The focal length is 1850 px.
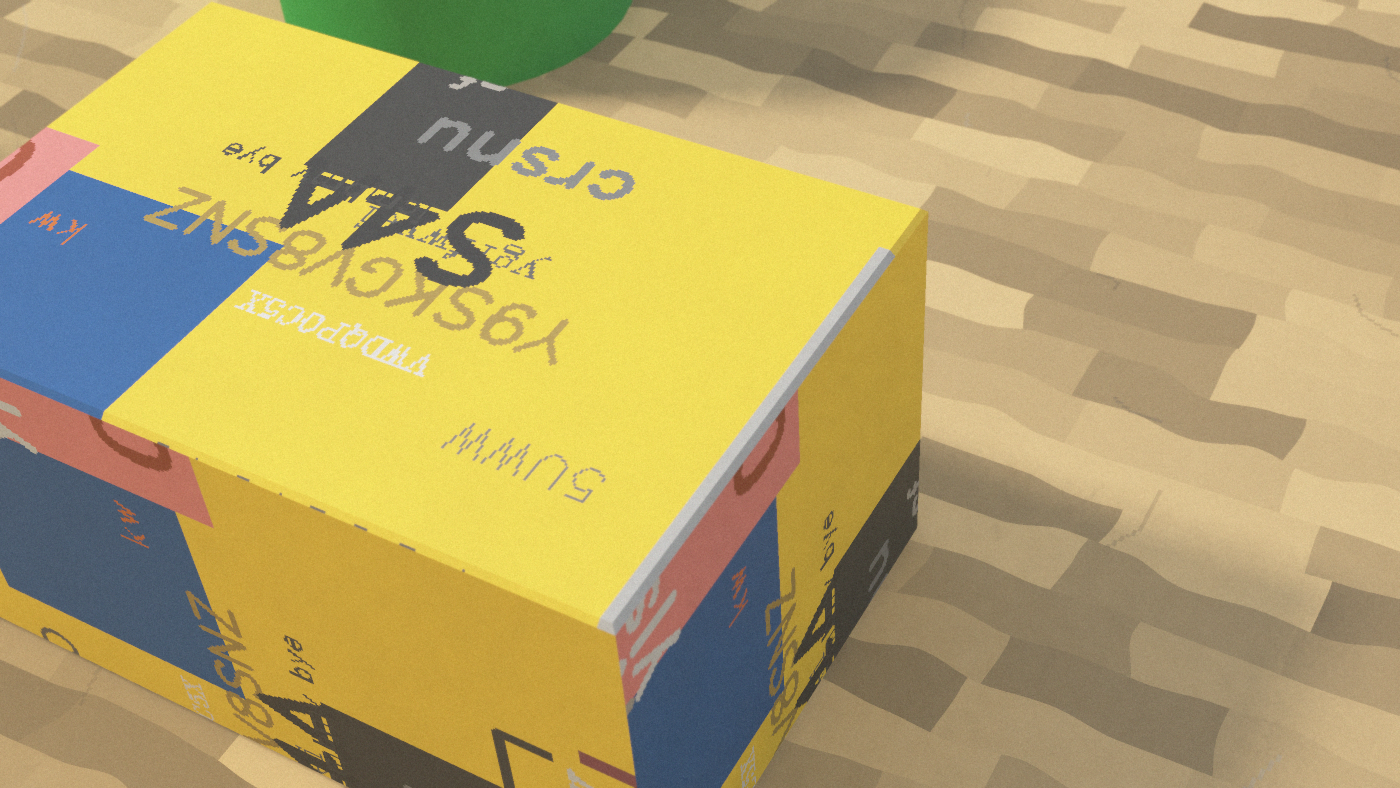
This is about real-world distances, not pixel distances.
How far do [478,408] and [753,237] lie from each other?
45mm

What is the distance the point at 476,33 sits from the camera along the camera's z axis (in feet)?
1.235

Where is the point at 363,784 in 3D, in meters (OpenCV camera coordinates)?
(-0.047, 0.055, 0.259)

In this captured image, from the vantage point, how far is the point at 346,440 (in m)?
0.221

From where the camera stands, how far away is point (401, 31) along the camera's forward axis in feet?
1.231

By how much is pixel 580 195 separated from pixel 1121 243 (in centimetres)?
12.7

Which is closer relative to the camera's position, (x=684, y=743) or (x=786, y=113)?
(x=684, y=743)

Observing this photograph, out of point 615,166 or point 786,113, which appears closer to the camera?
point 615,166

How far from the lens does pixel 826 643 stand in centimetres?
26.7

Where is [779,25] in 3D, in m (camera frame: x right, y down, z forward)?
(0.017, -0.079, 0.397)

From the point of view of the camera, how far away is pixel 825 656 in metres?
0.269

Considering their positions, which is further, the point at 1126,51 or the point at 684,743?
the point at 1126,51

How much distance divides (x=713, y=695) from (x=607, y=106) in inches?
6.99

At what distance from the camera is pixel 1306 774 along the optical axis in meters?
0.255

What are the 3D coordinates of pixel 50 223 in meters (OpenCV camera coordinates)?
(-0.089, -0.023, 0.255)

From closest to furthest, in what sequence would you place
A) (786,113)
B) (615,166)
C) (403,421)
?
(403,421) < (615,166) < (786,113)

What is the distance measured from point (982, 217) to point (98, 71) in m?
0.194

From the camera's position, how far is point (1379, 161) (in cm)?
35.2

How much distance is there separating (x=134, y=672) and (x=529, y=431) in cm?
9.2

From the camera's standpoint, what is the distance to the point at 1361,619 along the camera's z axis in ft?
0.899

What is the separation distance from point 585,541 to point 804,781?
0.070m

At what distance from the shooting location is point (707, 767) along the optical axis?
238 mm

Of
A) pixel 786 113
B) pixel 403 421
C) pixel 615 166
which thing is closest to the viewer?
pixel 403 421
